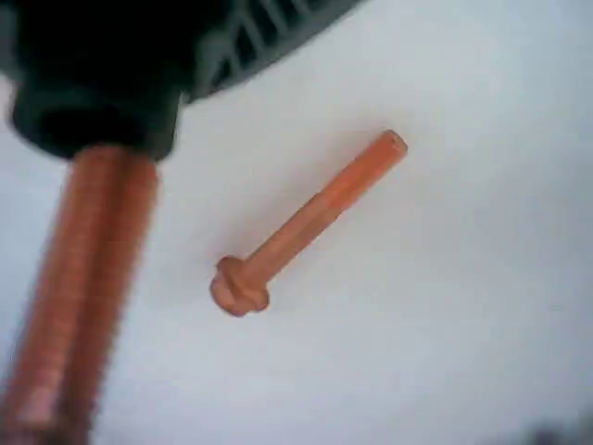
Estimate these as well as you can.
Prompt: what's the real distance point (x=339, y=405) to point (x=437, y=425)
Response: 47 mm.

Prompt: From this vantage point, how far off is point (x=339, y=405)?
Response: 207 mm.

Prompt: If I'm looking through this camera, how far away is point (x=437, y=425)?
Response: 201 mm.

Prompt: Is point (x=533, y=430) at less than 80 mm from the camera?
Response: No.

